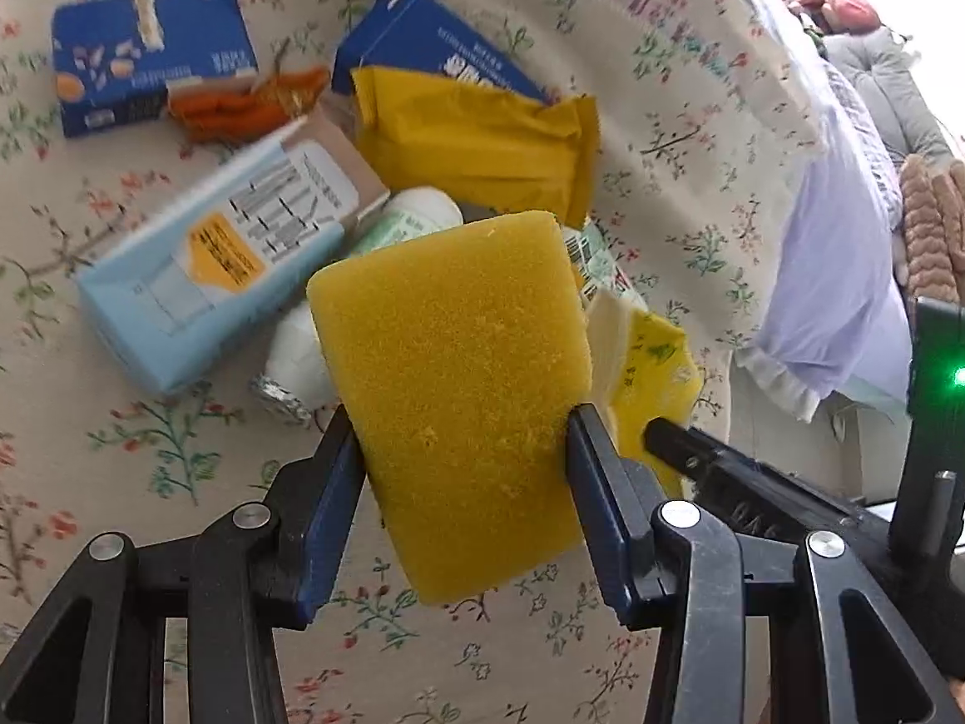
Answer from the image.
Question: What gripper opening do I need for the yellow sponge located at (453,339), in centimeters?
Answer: 5.2

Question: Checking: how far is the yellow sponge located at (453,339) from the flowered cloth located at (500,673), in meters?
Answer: 0.216

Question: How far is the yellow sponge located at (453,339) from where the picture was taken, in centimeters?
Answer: 10.4

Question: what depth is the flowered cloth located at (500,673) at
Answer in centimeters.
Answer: 20.8

